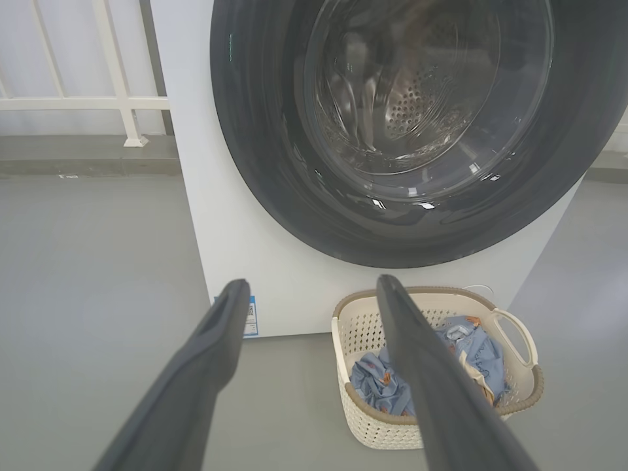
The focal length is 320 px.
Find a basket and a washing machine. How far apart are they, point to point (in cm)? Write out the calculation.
Basket: pixel (384, 432), depth ≈ 43.2 cm
Washing machine: pixel (396, 123), depth ≈ 45.6 cm
Gap across the image ≈ 42.9 cm
Depth gap = 45.6 - 43.2 = 2.4 cm
Straight-line distance = √(gap across the image² + depth gap²) = √(42.9² + 2.4²) = 43.0 cm
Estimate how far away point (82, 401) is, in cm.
51.6
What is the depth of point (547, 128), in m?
0.409
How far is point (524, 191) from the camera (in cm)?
44.4
